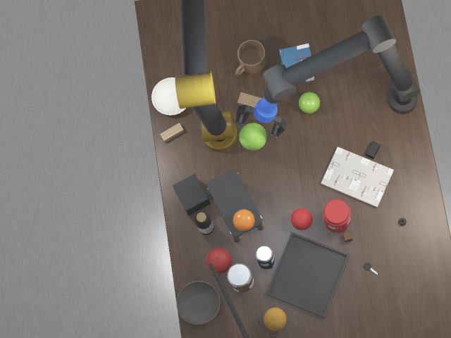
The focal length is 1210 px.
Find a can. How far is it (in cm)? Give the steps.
Location: (240, 277)
Endpoints: (229, 283), (250, 272)
Size in pixels = √((250 - 229)² + (283 - 272)²) = 24 px
Real size ≈ 7.1 cm
Distance from the camera = focal length · real size / size in pixels = 1210 · 7.1 / 24 = 358.0 cm
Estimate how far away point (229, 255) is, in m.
3.804
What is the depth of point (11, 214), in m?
4.807
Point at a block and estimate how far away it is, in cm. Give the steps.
Location: (172, 132)
Endpoints: (162, 138), (181, 127)
Size in pixels = √((181 - 162)² + (138 - 127)²) = 22 px
Real size ≈ 7.2 cm
Distance from the camera = focal length · real size / size in pixels = 1210 · 7.2 / 22 = 396.0 cm
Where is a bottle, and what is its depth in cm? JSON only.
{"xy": [204, 223], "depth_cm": 377.9}
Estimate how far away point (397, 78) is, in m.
3.624
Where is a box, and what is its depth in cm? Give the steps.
Location: (191, 194)
Endpoints: (183, 179), (199, 209)
Size in pixels = √((199 - 183)² + (209 - 179)²) = 34 px
Real size ≈ 10.8 cm
Distance from the camera = focal length · real size / size in pixels = 1210 · 10.8 / 34 = 384.4 cm
